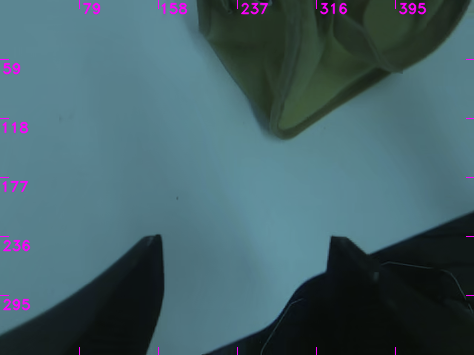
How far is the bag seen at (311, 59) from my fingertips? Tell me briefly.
Distance from the claw tips to the bag seen at (311, 59) is estimated at 18.4 centimeters.
